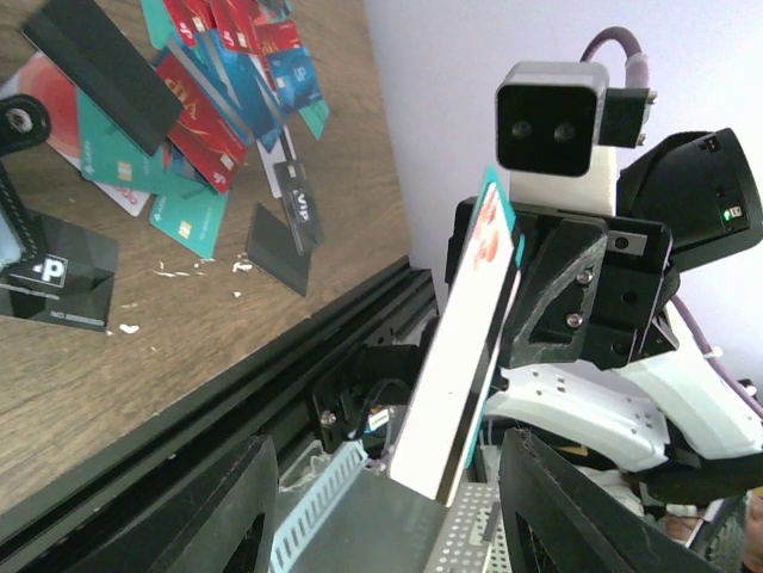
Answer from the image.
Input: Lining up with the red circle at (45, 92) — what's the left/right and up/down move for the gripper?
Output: 0.176 m to the left, 0.064 m up
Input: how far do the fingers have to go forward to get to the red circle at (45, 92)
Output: 0.187 m
